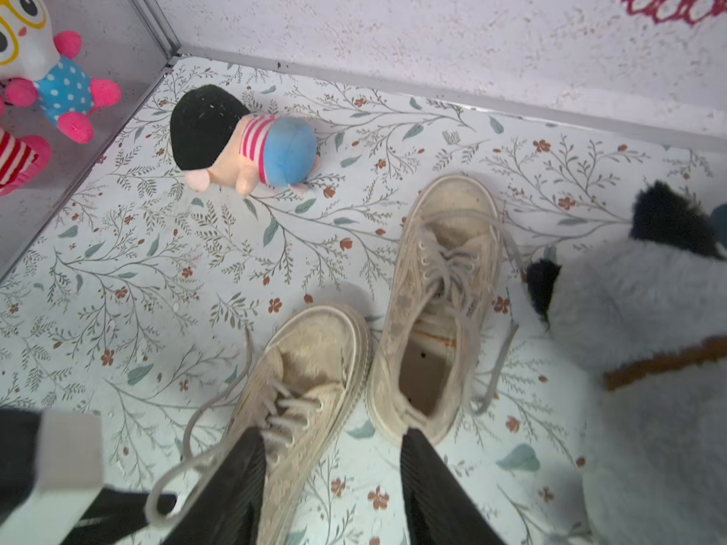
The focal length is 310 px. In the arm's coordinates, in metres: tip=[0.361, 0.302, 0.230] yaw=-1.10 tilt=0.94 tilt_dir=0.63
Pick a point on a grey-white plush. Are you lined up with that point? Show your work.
Grey-white plush: at (660, 335)
Where the gripper would land if it went straight down: (380, 439)
Error right in the picture ≈ 0.191 m
Error up in the picture ≈ 0.061 m
Picture right, in the arm's axes = (cos(yaw), sin(yaw)) = (cos(-1.10), sin(-1.10)) = (0.454, -0.891)
Picture up, in the arm's axes = (-sin(yaw), cos(yaw)) = (0.891, 0.454)
Move = error right · picture right + error up · picture up = 0.191 · (0.454, -0.891) + 0.061 · (0.891, 0.454) = (0.141, -0.142) m
Target = tip + move = (0.361, 0.302) + (0.141, -0.142) = (0.502, 0.160) m
Distance to move = √(0.141² + (-0.142)²) = 0.200 m
Lined up (within 0.02 m)? 0.200 ≥ 0.02, so no
